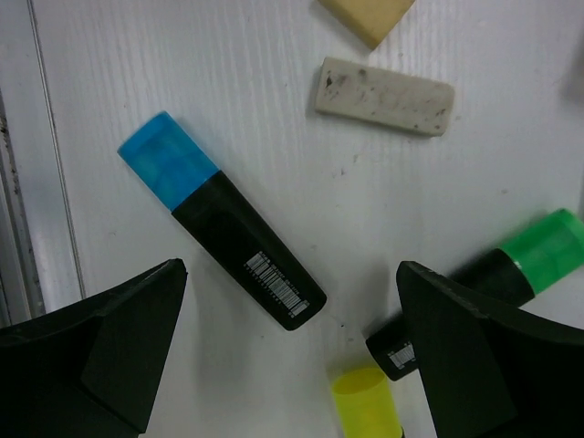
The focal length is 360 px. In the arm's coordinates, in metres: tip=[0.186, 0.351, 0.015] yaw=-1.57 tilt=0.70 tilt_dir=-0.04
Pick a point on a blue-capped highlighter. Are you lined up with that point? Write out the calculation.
Blue-capped highlighter: at (223, 237)
Going straight down, the gripper lands at: (288, 266)
Error right in the picture ≈ -0.027 m
Error up in the picture ≈ 0.013 m
Picture right, in the arm's axes = (cos(yaw), sin(yaw)) = (cos(-1.57), sin(-1.57)) = (0.001, -1.000)
Picture up, in the arm's axes = (-sin(yaw), cos(yaw)) = (1.000, 0.001)
Move = error right × picture right + error up × picture up = -0.027 × (0.001, -1.000) + 0.013 × (1.000, 0.001) = (0.013, 0.027) m
Goal = tip + move = (0.186, 0.351) + (0.013, 0.027) = (0.199, 0.378) m
Distance to move = √(0.013² + 0.027²) = 0.030 m
Lined up (within 0.02 m)? 0.030 ≥ 0.02, so no
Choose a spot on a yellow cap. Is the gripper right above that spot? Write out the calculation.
Yellow cap: at (365, 406)
Going straight down, the gripper lands at: (288, 266)
Error right in the picture ≈ 0.033 m
Error up in the picture ≈ -0.064 m
Picture right, in the arm's axes = (cos(yaw), sin(yaw)) = (cos(-1.57), sin(-1.57)) = (0.001, -1.000)
Picture up, in the arm's axes = (-sin(yaw), cos(yaw)) = (1.000, 0.001)
Move = error right × picture right + error up × picture up = 0.033 × (0.001, -1.000) + (-0.064) × (1.000, 0.001) = (-0.064, -0.033) m
Goal = tip + move = (0.186, 0.351) + (-0.064, -0.033) = (0.122, 0.318) m
Distance to move = √((-0.064)² + (-0.033)²) = 0.072 m
Lined up (within 0.02 m)? 0.072 ≥ 0.02, so no
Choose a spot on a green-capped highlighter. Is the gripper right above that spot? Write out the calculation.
Green-capped highlighter: at (497, 278)
Going straight down, the gripper lands at: (288, 266)
Error right in the picture ≈ 0.088 m
Error up in the picture ≈ -0.005 m
Picture right, in the arm's axes = (cos(yaw), sin(yaw)) = (cos(-1.57), sin(-1.57)) = (0.001, -1.000)
Picture up, in the arm's axes = (-sin(yaw), cos(yaw)) = (1.000, 0.001)
Move = error right × picture right + error up × picture up = 0.088 × (0.001, -1.000) + (-0.005) × (1.000, 0.001) = (-0.005, -0.088) m
Goal = tip + move = (0.186, 0.351) + (-0.005, -0.088) = (0.181, 0.263) m
Distance to move = √((-0.005)² + (-0.088)²) = 0.088 m
Lined up (within 0.02 m)? 0.088 ≥ 0.02, so no
